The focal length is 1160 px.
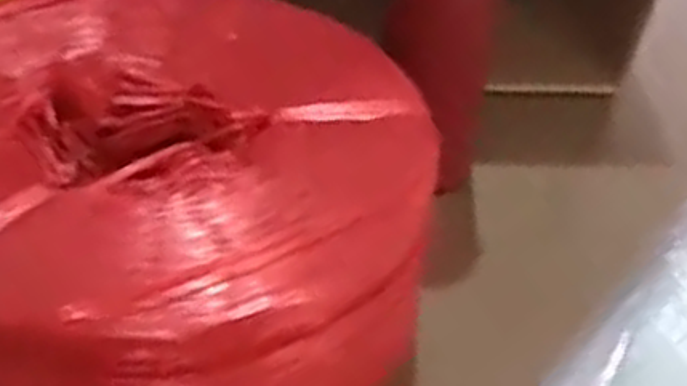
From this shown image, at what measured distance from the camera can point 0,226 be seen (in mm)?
521

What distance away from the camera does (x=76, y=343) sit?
0.49 m

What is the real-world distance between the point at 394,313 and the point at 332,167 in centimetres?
7.8

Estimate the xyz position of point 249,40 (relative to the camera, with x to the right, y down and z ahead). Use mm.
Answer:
(-52, -84, 641)

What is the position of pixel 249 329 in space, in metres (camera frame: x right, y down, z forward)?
(-0.040, 0.058, 0.496)

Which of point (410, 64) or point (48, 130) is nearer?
point (48, 130)

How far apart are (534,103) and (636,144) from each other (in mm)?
81

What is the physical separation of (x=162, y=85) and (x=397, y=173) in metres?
0.14

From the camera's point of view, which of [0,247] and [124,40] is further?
[124,40]

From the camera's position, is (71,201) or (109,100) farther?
(109,100)

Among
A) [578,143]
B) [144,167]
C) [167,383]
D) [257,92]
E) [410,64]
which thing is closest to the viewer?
[167,383]

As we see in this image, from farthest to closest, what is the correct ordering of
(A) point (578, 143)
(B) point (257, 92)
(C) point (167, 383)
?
(A) point (578, 143)
(B) point (257, 92)
(C) point (167, 383)

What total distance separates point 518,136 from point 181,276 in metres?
0.37

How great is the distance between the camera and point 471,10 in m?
0.68

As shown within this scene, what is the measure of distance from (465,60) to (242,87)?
0.508ft

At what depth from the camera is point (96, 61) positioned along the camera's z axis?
61.4 centimetres

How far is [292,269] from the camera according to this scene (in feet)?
1.68

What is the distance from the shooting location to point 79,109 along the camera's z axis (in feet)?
1.93

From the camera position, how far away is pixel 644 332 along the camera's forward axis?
1.932 ft

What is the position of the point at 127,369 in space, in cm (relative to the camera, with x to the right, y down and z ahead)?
(-9.2, 7.5, 49.6)

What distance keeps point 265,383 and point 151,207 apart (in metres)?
0.10

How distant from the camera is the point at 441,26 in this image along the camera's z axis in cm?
67.8

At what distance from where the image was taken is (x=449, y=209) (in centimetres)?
70.3
